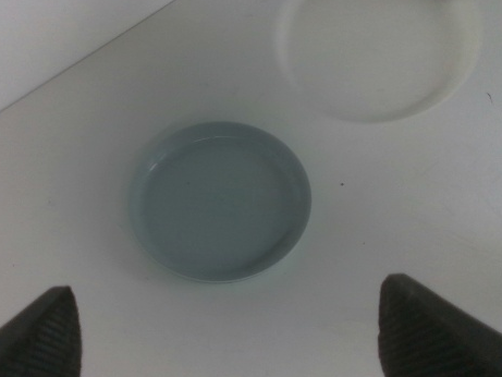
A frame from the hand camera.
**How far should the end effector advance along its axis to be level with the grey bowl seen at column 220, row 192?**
39.7 cm

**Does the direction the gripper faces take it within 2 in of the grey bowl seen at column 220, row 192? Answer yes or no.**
no

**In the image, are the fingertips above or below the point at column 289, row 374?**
above

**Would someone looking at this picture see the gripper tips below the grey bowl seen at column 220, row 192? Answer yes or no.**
yes

